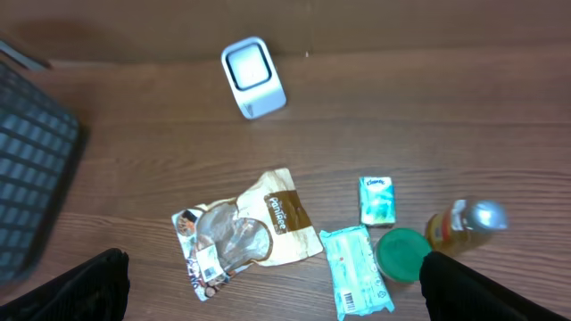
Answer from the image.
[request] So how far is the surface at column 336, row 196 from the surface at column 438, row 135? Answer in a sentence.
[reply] distance from the surface at column 336, row 196 to the surface at column 438, row 135 is roughly 205 mm
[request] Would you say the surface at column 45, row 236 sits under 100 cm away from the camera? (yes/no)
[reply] Yes.
